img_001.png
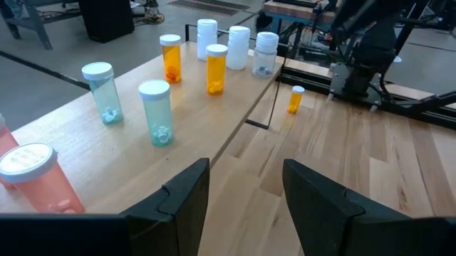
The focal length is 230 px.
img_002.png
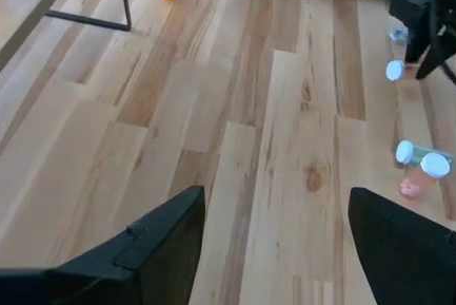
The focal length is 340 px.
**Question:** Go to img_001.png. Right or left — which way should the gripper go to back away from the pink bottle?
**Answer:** right

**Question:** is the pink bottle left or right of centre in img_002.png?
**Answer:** right

